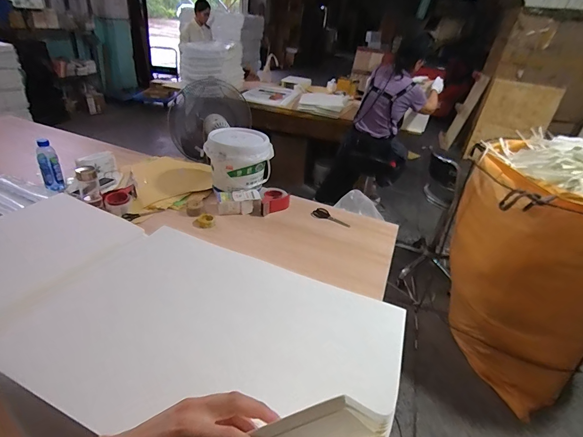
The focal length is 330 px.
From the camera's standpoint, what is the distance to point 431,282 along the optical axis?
204.6cm

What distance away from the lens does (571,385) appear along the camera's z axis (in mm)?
1764

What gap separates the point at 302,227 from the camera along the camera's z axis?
1.292 m

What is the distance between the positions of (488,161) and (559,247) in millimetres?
468

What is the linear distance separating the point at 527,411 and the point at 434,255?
36.94 inches

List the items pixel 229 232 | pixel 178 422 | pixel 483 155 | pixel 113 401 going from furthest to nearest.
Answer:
1. pixel 483 155
2. pixel 229 232
3. pixel 113 401
4. pixel 178 422

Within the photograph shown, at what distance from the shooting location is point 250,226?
1.242 meters

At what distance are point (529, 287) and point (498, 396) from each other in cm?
56.1

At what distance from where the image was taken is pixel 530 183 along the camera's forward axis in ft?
4.625

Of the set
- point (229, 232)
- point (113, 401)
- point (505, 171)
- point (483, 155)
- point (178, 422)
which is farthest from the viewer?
point (483, 155)

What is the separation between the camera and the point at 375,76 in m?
2.203

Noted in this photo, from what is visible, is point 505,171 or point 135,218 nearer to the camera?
point 135,218

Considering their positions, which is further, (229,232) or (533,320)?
(533,320)

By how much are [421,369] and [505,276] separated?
1.989 feet

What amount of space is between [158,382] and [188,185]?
0.951 meters

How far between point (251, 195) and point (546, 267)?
1241 millimetres

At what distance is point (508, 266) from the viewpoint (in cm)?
147.2

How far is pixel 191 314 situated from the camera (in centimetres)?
60.5

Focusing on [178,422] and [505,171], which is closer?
[178,422]

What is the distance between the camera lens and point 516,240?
4.645 ft

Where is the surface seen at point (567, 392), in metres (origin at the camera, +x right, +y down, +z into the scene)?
(1.395, 0.890, 1.754)

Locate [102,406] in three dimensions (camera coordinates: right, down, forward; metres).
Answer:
(-0.313, 0.311, 0.523)

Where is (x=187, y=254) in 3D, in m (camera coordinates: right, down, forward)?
(-0.207, 0.072, 0.634)
